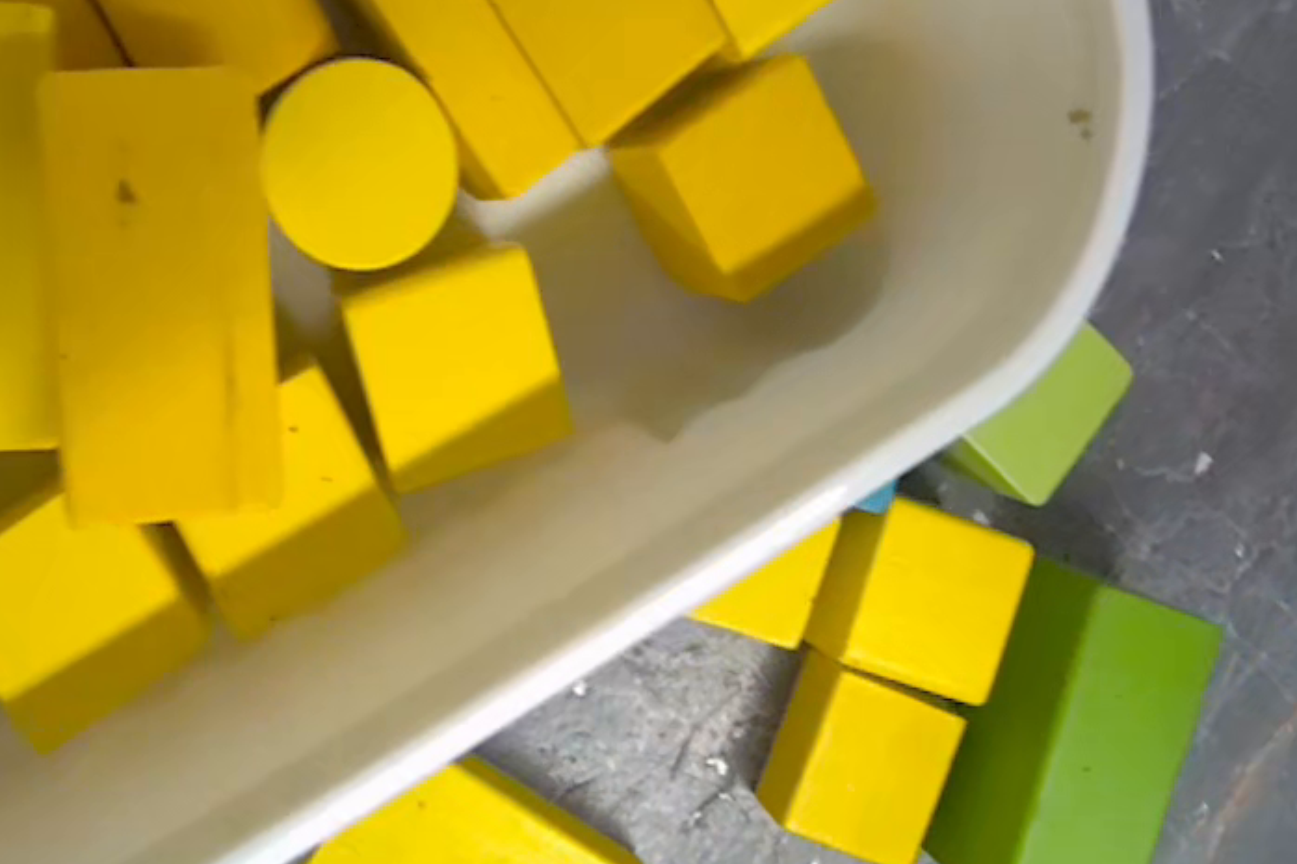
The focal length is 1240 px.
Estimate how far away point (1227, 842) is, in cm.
27.1
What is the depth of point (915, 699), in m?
0.236
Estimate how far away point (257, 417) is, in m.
0.172
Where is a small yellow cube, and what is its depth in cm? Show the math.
Position in the image: (920, 597)
Edges: (831, 568), (1009, 628)
Apparent size = sqrt((1009 - 831)**2 + (628 - 568)**2) = 188 px
Actual size ~ 3.4 cm
Distance = focal length * actual size / apparent size = 1240 * 3.4 / 188 = 22.4 cm
